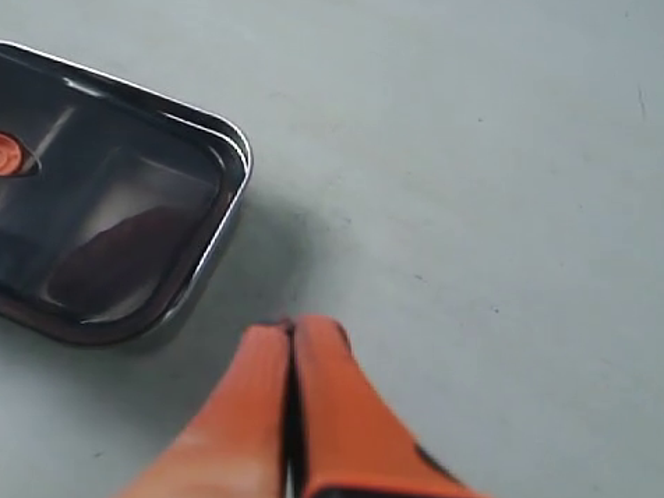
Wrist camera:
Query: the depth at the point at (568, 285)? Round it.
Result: Measured from the camera, the point at (568, 285) is 44 centimeters away.
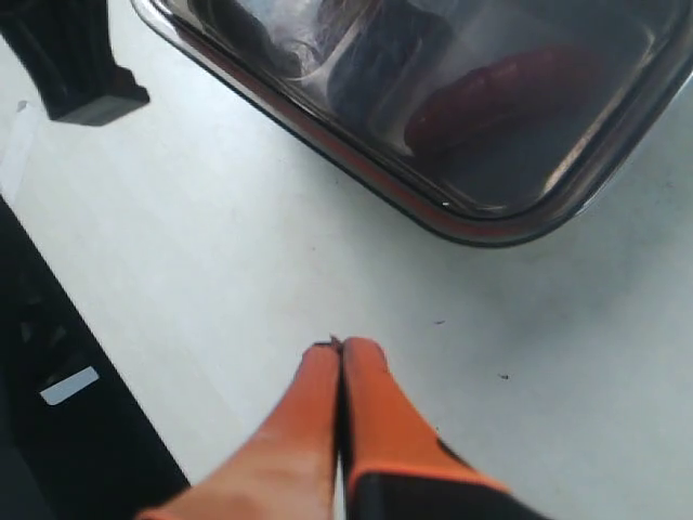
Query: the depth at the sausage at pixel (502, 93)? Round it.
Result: Measured from the camera, the sausage at pixel (502, 93) is 26 centimeters away.
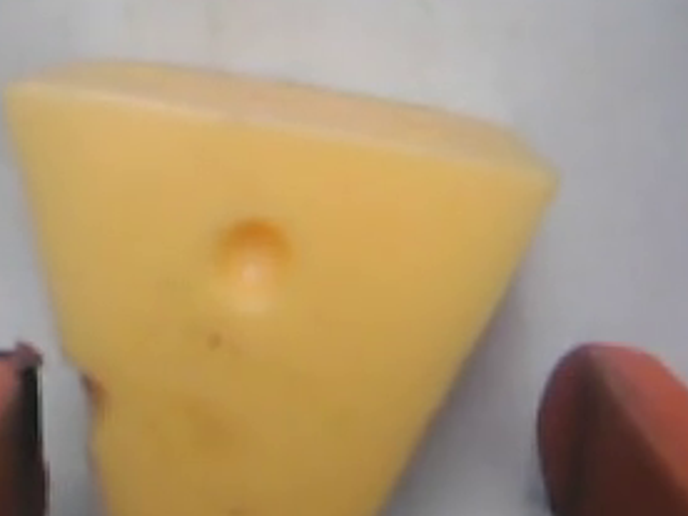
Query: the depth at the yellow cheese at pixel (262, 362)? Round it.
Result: Measured from the camera, the yellow cheese at pixel (262, 362) is 11 centimeters away.
